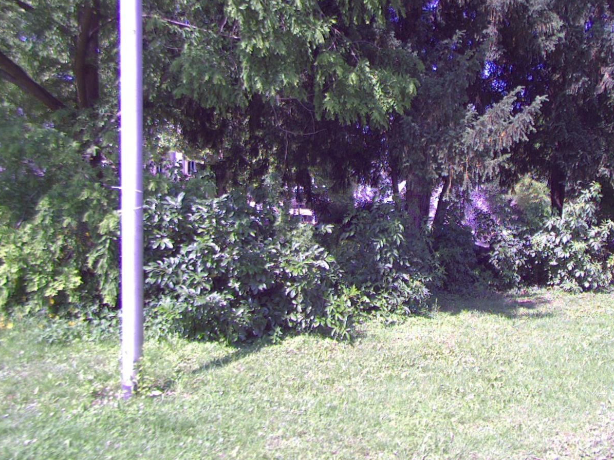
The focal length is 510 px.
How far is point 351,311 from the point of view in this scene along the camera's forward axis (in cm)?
656

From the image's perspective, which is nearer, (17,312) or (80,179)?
(80,179)

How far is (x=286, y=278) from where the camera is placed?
556 centimetres

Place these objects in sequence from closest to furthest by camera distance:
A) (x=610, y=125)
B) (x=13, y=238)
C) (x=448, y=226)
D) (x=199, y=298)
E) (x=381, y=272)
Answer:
(x=199, y=298) < (x=13, y=238) < (x=381, y=272) < (x=610, y=125) < (x=448, y=226)

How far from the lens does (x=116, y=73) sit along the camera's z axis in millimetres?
3820

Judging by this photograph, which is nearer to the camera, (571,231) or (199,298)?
(199,298)

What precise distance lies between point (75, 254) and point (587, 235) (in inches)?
338

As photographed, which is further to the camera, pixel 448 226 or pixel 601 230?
pixel 448 226

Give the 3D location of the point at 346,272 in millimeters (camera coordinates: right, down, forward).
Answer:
(540, 559, 6836)

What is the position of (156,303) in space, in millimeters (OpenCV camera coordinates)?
(-1480, 697, 5182)

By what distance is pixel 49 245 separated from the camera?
5261 mm

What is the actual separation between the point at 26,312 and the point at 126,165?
8.96 ft

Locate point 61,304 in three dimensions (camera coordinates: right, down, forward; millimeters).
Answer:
(-2508, 738, 5472)

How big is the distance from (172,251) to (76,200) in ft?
3.33

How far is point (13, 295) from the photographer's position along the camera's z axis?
5.63 metres

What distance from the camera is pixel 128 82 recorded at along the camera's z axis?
12.2 ft

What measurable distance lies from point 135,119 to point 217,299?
188 centimetres

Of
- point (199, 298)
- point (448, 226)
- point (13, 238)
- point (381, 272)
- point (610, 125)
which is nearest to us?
point (199, 298)

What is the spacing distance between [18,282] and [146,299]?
4.36 ft

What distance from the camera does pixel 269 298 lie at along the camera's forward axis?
18.1 ft

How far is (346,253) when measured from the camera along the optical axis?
286 inches

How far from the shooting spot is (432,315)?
652cm

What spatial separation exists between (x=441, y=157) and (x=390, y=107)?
0.88 metres
